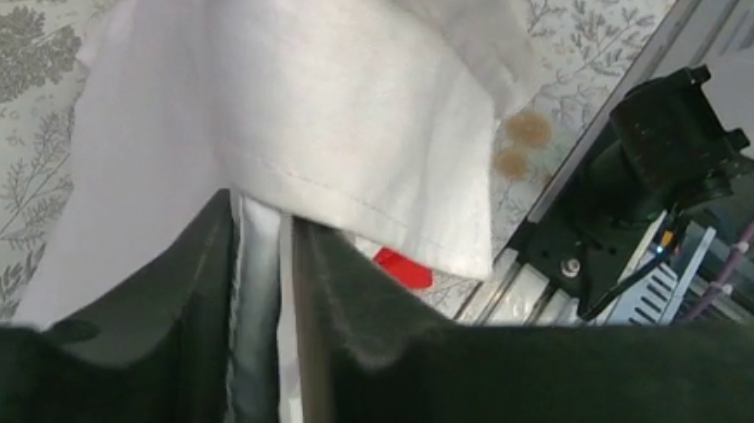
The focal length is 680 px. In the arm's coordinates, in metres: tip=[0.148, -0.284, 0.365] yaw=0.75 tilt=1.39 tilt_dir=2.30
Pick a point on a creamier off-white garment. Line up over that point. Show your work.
Creamier off-white garment: pixel (331, 76)
Going straight down, the gripper lands at: (262, 205)
Offset right in the picture ≈ 0.006 m
Offset up in the picture ≈ 0.002 m
Picture right, in the arm's axes = (cos(yaw), sin(yaw)) = (cos(0.75), sin(0.75)) = (0.732, 0.682)
Picture up, in the arm's axes = (-sin(yaw), cos(yaw)) = (-0.682, 0.732)
Move = offset right × picture right + offset up × picture up = 0.006 × (0.732, 0.682) + 0.002 × (-0.682, 0.732) = (0.003, 0.006) m
Target = tip + move = (0.148, -0.284) + (0.003, 0.006) = (0.151, -0.278) m
Distance to move = √(0.003² + 0.006²) = 0.007 m
Lined up before the move (within 0.02 m)? 0.007 < 0.02, so yes
